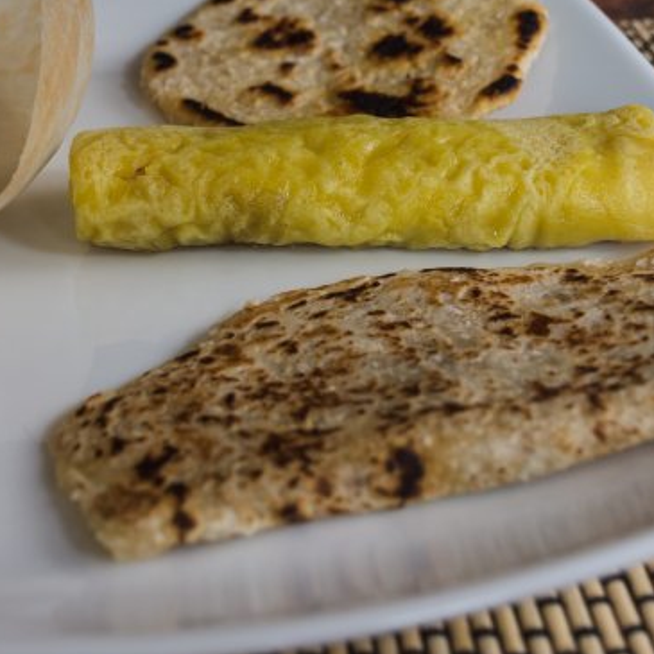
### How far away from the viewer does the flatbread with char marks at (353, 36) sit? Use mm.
It's roughly 543 mm from the lens.

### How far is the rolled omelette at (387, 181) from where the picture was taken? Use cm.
Somewhere near 48.2 cm.

